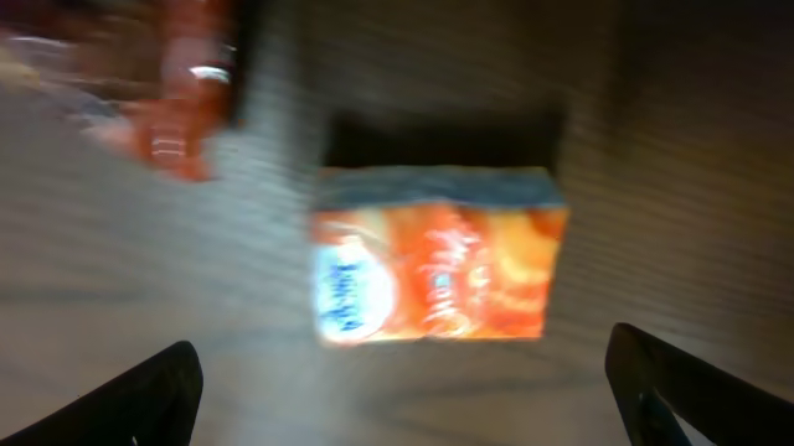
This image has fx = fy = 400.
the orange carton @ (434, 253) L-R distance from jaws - 0.01m to the right.
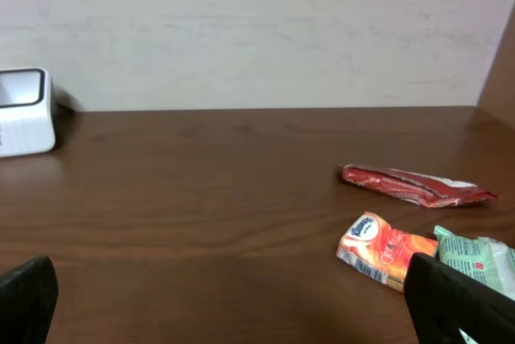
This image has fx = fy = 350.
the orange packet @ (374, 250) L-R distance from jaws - 0.13m to the right.
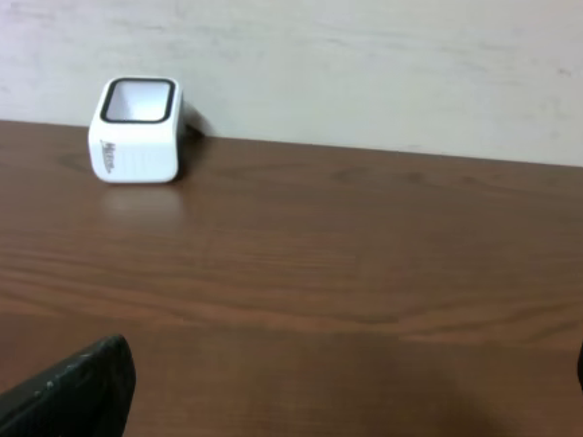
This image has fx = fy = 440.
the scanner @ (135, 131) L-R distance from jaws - 0.23m to the left.
